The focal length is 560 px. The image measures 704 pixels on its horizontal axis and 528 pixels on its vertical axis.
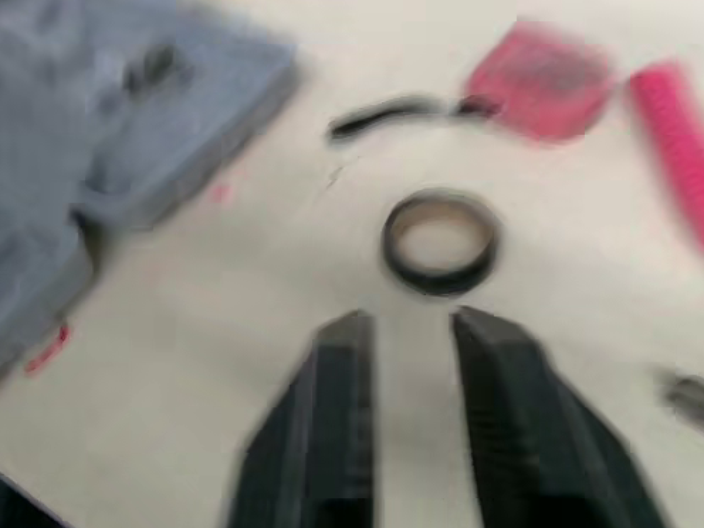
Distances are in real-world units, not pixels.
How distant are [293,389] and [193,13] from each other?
0.247m

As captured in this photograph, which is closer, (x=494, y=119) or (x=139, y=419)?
(x=139, y=419)

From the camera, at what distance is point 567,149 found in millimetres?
224

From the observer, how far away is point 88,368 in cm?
17.6

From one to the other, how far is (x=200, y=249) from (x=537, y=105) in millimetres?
145

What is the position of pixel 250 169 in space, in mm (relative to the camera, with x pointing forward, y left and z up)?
(223, 40, 37)

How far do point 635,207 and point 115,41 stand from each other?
0.766 ft

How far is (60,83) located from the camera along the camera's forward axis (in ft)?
0.802

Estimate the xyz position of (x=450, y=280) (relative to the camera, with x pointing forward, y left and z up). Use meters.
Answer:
(0.188, -0.033, -0.006)

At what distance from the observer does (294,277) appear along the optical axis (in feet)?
0.634

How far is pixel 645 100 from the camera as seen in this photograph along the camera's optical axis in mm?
233

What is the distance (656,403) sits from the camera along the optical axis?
162 mm

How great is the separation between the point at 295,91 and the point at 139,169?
7.8 centimetres

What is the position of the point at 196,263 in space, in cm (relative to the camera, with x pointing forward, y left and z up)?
(19.7, 5.5, 0.0)

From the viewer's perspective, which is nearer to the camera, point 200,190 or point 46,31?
point 200,190

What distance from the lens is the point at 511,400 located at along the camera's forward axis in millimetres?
67

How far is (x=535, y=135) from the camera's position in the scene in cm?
23.0

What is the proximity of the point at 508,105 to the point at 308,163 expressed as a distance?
0.087m

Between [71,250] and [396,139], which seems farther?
[396,139]

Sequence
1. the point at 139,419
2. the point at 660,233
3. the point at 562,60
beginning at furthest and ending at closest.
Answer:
the point at 562,60 > the point at 660,233 > the point at 139,419

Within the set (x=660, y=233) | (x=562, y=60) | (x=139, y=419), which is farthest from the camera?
(x=562, y=60)

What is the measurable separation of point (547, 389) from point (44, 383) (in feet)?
0.528

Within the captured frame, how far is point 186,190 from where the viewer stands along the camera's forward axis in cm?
21.4
